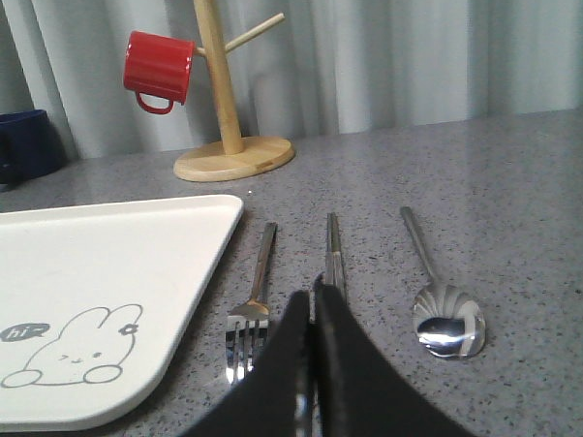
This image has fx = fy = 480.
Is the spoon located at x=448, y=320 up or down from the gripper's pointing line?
Down.
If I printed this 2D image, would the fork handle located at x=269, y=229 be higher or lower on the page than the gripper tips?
Higher.
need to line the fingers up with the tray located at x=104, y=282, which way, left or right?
Left.
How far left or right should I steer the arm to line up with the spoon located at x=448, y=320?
7.1 centimetres to the right.
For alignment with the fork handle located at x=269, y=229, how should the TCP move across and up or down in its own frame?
3.6 centimetres to the left, then 9.7 centimetres down.
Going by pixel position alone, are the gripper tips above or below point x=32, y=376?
Above.
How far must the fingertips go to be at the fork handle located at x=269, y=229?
28.5 centimetres.
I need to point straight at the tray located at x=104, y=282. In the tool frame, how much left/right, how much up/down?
15.3 centimetres to the left, then 11.3 centimetres down.
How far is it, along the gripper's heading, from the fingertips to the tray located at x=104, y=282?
20.7 centimetres.
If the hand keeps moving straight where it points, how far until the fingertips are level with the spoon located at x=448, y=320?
11.5 centimetres.
